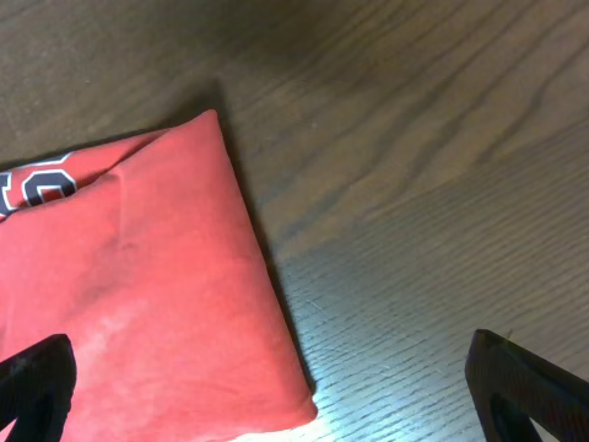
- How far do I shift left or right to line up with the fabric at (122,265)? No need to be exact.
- Just about 0.07 m left.
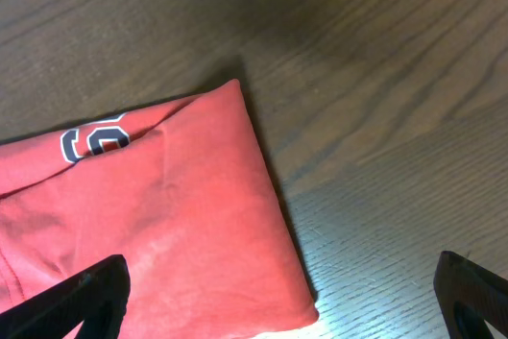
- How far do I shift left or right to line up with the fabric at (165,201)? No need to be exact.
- Just about 0.07 m left.
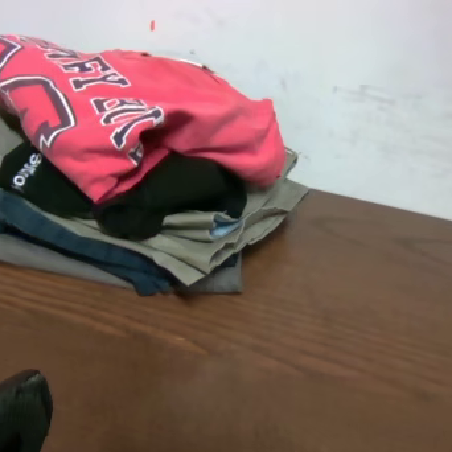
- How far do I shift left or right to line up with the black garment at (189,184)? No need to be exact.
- Just about 0.05 m left.
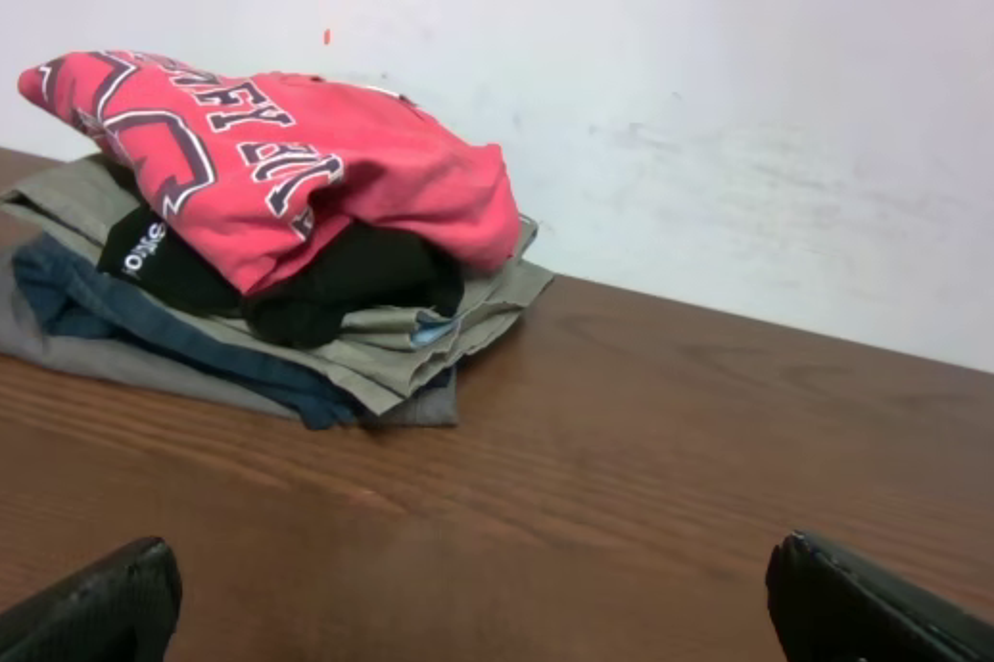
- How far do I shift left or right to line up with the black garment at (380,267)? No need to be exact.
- Just about 0.05 m left.
